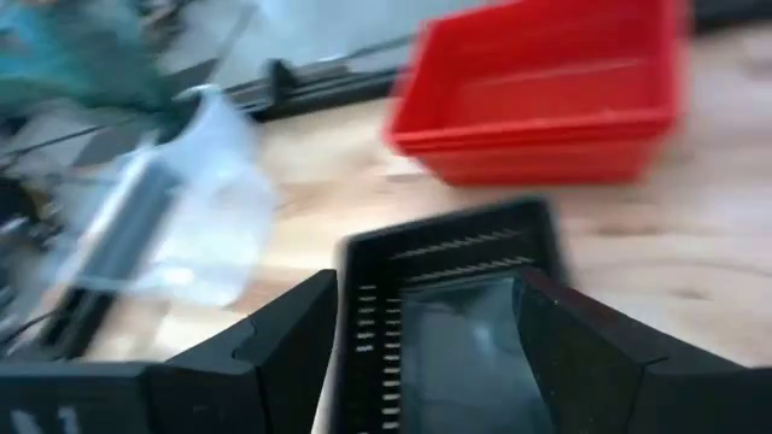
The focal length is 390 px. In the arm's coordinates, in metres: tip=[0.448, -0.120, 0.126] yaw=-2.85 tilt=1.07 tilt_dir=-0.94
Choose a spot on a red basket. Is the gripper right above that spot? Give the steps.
Red basket: at (537, 89)
Where the gripper would land: (543, 382)
Error right in the image: about 0.042 m
Error up in the image: about 0.206 m
Image right, in the arm's axes = (cos(yaw), sin(yaw)) = (cos(-2.85), sin(-2.85)) = (-0.958, -0.287)
Image up, in the arm's axes = (-sin(yaw), cos(yaw)) = (0.287, -0.958)
Move = error right * image right + error up * image up = 0.042 * (-0.958, -0.287) + 0.206 * (0.287, -0.958) = (0.019, -0.209) m
New position = tip + move = (0.448, -0.120) + (0.019, -0.209) = (0.467, -0.329) m
Length of the move = sqrt(0.019^2 + (-0.209)^2) = 0.210 m
Lined up (within 0.02 m)? 0.210 >= 0.02, so no
